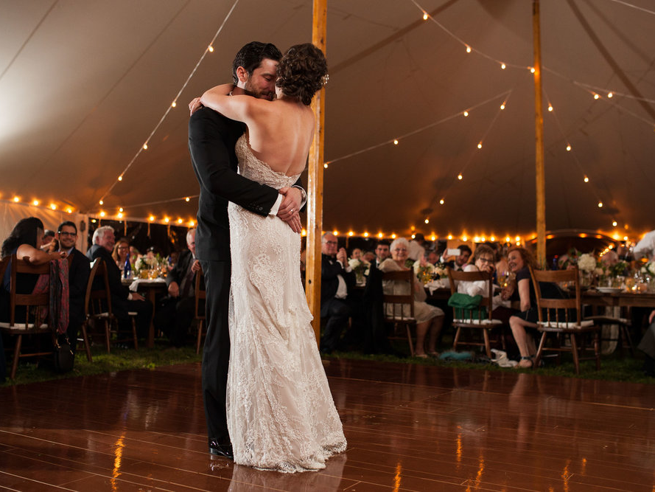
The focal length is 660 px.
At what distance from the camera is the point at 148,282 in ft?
22.2

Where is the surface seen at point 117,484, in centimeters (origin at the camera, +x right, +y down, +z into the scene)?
(-66, 75, 210)

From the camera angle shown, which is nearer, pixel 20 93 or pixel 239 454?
pixel 239 454

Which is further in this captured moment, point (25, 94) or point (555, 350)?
point (25, 94)

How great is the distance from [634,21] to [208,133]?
8.25m

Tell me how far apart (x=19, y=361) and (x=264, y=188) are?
353 cm

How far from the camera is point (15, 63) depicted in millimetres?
6861

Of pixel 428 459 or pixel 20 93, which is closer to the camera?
pixel 428 459

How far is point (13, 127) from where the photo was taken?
7.74 meters

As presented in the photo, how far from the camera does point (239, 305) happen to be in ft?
7.92

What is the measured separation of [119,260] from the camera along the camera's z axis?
7968mm

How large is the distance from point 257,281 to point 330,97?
7.61 m

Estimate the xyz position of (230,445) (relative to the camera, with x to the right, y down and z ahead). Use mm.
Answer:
(-359, 738, 2463)

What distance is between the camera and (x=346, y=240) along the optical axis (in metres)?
13.8

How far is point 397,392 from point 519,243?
451 inches

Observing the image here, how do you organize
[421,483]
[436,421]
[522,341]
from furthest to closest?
[522,341] > [436,421] > [421,483]

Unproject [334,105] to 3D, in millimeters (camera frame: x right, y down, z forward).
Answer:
(110, -2083, 9835)

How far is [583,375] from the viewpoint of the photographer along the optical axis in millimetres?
5030

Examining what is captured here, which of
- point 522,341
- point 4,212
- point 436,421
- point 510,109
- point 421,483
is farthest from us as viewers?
point 510,109

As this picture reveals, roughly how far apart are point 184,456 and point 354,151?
29.3ft

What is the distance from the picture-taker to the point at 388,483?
216 centimetres

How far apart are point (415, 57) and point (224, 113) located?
762 centimetres

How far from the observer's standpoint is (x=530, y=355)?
562 cm
